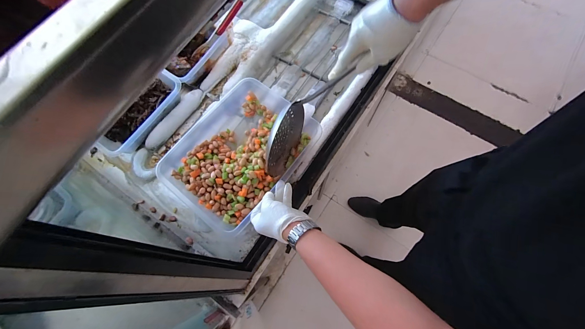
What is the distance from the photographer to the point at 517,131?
140.8cm

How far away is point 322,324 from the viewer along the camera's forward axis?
122.3cm

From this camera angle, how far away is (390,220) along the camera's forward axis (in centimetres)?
117.4

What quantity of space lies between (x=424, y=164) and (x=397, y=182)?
0.203 m

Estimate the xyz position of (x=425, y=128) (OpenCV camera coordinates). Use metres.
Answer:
(0.791, -0.216, 1.485)

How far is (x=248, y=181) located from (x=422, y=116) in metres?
1.344

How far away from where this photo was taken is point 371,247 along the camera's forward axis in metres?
1.255

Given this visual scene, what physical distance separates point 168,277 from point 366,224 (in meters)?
1.147

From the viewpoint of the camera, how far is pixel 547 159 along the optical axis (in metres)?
0.243

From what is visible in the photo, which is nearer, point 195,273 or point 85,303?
point 85,303

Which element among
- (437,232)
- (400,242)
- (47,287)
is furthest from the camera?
(400,242)

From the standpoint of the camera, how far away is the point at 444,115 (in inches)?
58.85

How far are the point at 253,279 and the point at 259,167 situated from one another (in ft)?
0.800

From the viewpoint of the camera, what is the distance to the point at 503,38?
1.806 m

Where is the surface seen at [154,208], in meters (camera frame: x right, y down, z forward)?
(-0.333, 0.106, 0.599)

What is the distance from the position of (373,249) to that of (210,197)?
0.978m

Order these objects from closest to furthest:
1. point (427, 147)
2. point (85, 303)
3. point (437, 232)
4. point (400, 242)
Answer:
point (85, 303), point (437, 232), point (400, 242), point (427, 147)

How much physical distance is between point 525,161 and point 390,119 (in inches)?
51.17

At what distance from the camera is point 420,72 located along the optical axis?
1567 millimetres

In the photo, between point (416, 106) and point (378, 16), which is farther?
point (416, 106)

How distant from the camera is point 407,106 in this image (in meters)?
1.523

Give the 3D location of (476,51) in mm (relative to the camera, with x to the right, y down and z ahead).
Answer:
(1369, -841, 1854)
